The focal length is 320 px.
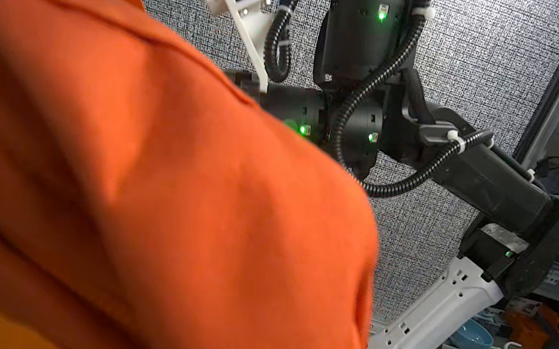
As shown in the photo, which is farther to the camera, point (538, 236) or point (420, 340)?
point (420, 340)

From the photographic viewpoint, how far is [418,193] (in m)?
0.672

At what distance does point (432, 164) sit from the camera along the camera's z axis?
276 mm

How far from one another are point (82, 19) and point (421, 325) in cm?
47.7

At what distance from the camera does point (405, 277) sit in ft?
2.375

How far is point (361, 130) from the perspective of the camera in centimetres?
26.6

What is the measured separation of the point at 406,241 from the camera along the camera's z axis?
2.302 ft

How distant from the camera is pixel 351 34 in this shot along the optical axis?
0.795 ft

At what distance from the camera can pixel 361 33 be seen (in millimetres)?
242

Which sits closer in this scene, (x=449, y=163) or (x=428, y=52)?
(x=449, y=163)

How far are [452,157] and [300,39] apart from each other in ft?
1.358

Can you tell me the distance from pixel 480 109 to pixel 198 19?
1.836ft

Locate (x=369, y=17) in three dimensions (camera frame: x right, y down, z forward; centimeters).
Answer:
(6.6, -10.4, 23.9)

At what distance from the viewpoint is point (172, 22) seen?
0.637 m

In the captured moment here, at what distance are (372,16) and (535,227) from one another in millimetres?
303

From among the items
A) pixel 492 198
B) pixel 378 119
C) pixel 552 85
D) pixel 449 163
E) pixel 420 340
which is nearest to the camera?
pixel 378 119

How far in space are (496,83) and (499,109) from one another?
47mm

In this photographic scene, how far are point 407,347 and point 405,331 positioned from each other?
0.019 metres

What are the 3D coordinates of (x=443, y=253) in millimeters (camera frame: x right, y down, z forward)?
(374, 169, 702)

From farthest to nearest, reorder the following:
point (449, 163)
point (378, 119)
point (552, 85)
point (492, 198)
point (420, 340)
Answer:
point (552, 85)
point (420, 340)
point (492, 198)
point (449, 163)
point (378, 119)

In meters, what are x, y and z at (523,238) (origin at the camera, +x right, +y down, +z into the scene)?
(0.290, 0.072, 0.365)

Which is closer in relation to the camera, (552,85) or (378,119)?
(378,119)

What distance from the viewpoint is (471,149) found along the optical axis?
30.5 centimetres
